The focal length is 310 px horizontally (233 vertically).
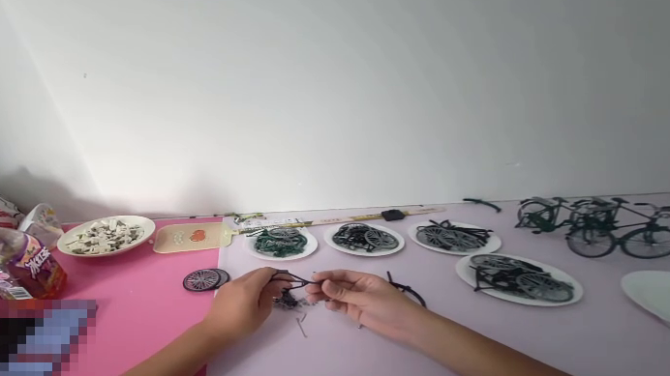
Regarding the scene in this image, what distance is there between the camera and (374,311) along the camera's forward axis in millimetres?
358

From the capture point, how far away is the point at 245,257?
54.5cm

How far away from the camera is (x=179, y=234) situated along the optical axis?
2.021 ft

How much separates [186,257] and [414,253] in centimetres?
43.1

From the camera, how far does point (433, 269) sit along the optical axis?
1.854 ft

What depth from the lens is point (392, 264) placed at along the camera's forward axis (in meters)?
0.573

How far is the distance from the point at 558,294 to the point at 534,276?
0.141ft

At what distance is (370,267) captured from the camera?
1.814 feet

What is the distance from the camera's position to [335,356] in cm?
34.4

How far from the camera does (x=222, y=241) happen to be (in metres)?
0.602

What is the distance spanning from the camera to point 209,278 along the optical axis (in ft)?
1.500

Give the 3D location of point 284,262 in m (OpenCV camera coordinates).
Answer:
(-0.087, 0.179, 0.542)

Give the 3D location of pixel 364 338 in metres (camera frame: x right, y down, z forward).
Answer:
(0.044, 0.259, 0.383)

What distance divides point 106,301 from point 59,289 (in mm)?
99

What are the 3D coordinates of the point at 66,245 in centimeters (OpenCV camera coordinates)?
(-53.4, 14.0, 47.9)

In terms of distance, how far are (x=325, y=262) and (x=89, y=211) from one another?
62.7 cm

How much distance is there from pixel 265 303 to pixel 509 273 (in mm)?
407
